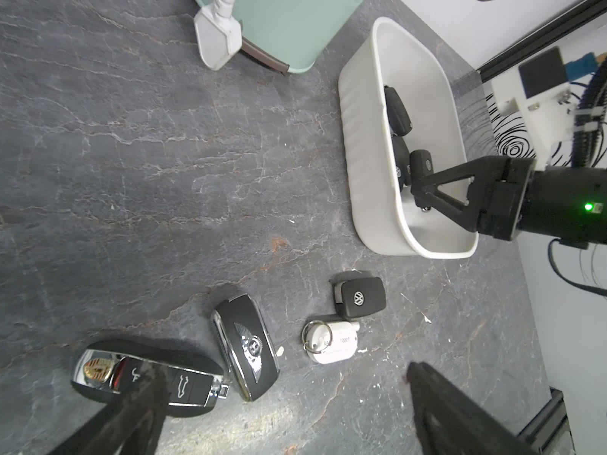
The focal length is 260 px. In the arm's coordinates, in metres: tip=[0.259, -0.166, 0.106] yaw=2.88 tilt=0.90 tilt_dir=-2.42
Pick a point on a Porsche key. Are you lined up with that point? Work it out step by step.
Porsche key: at (147, 378)
Going straight down, the gripper lands at: (204, 338)
Error right in the picture ≈ -0.045 m
Error up in the picture ≈ 0.002 m
Picture right, in the arm's axes = (cos(yaw), sin(yaw)) = (cos(2.88), sin(2.88)) = (-0.966, 0.259)
Picture up, in the arm's axes = (-sin(yaw), cos(yaw)) = (-0.259, -0.966)
Move = error right × picture right + error up × picture up = -0.045 × (-0.966, 0.259) + 0.002 × (-0.259, -0.966) = (0.043, -0.014) m
Goal = tip + move = (0.259, -0.166) + (0.043, -0.014) = (0.302, -0.180) m
Length of the move = √(0.043² + (-0.014)²) = 0.045 m
Lined up (within 0.02 m)? 0.045 ≥ 0.02, so no
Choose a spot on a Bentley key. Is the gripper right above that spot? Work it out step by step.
Bentley key: at (244, 347)
Going straight down, the gripper lands at: (204, 338)
Error right in the picture ≈ 0.021 m
Error up in the picture ≈ -0.005 m
Picture right, in the arm's axes = (cos(yaw), sin(yaw)) = (cos(2.88), sin(2.88)) = (-0.966, 0.259)
Picture up, in the arm's axes = (-sin(yaw), cos(yaw)) = (-0.259, -0.966)
Move = error right × picture right + error up × picture up = 0.021 × (-0.966, 0.259) + (-0.005) × (-0.259, -0.966) = (-0.019, 0.010) m
Goal = tip + move = (0.259, -0.166) + (-0.019, 0.010) = (0.240, -0.156) m
Length of the move = √((-0.019)² + 0.010²) = 0.021 m
Lined up (within 0.02 m)? 0.021 ≥ 0.02, so no
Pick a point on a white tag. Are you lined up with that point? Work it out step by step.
White tag: at (332, 342)
Going straight down, the gripper lands at: (204, 338)
Error right in the picture ≈ 0.104 m
Error up in the picture ≈ -0.009 m
Picture right, in the arm's axes = (cos(yaw), sin(yaw)) = (cos(2.88), sin(2.88)) = (-0.966, 0.259)
Picture up, in the arm's axes = (-sin(yaw), cos(yaw)) = (-0.259, -0.966)
Move = error right × picture right + error up × picture up = 0.104 × (-0.966, 0.259) + (-0.009) × (-0.259, -0.966) = (-0.098, 0.036) m
Goal = tip + move = (0.259, -0.166) + (-0.098, 0.036) = (0.161, -0.130) m
Length of the move = √((-0.098)² + 0.036²) = 0.104 m
Lined up (within 0.02 m)? 0.104 ≥ 0.02, so no
